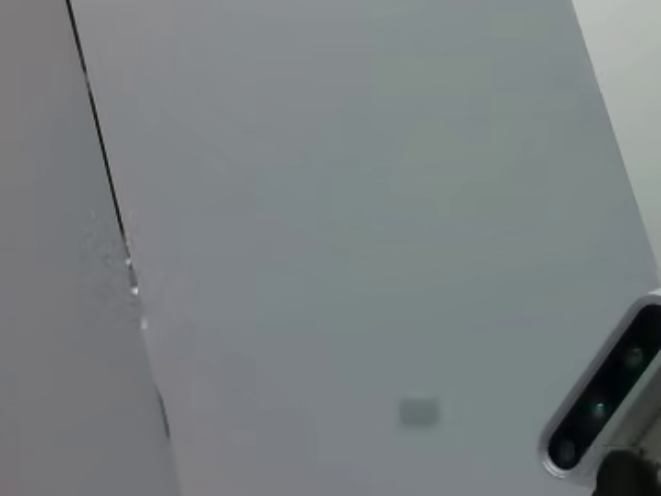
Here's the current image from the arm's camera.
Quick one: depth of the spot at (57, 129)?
The depth is 91.4 cm.
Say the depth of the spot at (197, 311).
Roughly 92.3 cm.
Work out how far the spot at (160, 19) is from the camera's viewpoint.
95.7 cm.
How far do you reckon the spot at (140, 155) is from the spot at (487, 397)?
Around 35.5 cm, point to point.
